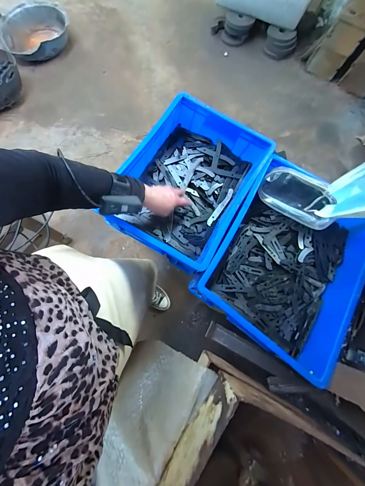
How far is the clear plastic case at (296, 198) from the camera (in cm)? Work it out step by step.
Opposite edges: (261, 182), (335, 220)
Real size ≈ 21.9 cm
Size in the image = √((335 − 261)² + (220 − 182)²) = 83 px
Focal length ≈ 220 px
Distance = focal length × real size / size in the image = 220 × 21.9 / 83 = 58.0 cm
